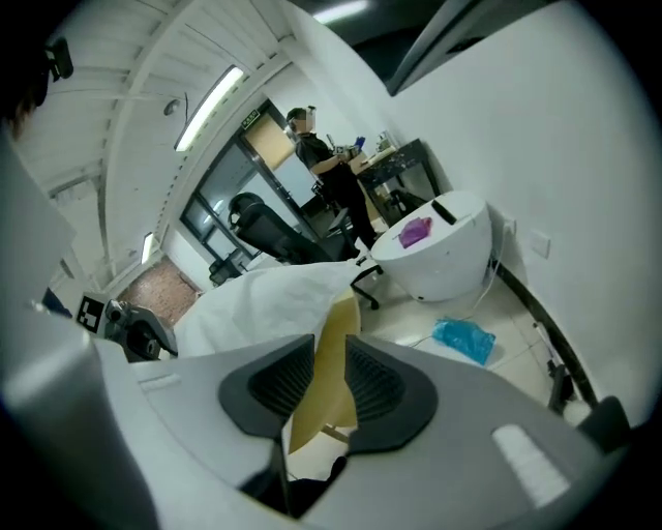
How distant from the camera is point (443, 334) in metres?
0.655

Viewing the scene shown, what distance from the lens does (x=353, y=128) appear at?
168.9cm

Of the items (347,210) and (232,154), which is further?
(232,154)

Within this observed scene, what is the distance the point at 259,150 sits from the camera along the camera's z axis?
7.401 feet

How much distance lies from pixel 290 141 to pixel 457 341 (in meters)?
3.116

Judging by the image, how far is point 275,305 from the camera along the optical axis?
220 millimetres

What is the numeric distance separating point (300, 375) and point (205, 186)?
4.047m

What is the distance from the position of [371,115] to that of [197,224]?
425.0 cm

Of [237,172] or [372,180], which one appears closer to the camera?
[372,180]

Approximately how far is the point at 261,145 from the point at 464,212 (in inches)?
118.56

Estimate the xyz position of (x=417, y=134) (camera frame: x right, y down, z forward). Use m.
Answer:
(0.558, -0.811, 0.778)

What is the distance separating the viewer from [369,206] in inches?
93.65

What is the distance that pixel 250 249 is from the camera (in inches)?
133.48

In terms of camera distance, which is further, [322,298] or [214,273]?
[214,273]

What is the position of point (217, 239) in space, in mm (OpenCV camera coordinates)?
(-2770, -463, 3295)

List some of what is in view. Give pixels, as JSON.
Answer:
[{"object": "person", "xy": [310, 141]}]

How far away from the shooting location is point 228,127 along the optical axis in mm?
1813

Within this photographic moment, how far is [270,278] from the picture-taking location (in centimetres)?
26.5
